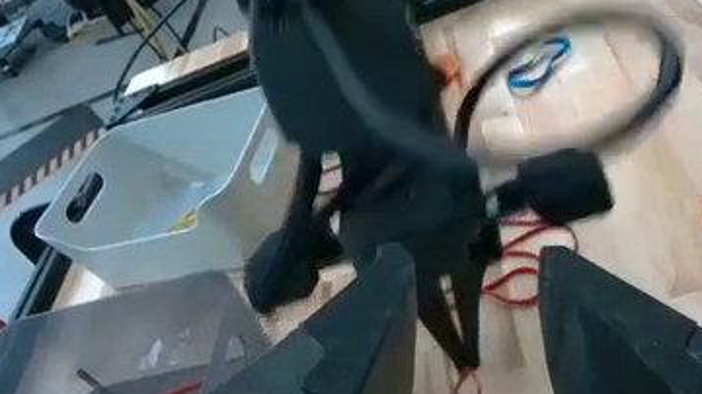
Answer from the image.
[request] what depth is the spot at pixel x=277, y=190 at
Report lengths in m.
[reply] 0.526 metres
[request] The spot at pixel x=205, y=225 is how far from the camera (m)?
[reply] 0.479 metres
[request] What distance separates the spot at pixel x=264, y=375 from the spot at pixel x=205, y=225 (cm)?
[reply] 42.5 centimetres
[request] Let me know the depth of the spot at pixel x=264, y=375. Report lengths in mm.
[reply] 66 millimetres
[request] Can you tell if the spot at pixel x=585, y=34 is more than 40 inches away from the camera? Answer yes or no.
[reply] no
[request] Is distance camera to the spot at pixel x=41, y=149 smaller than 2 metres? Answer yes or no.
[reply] no
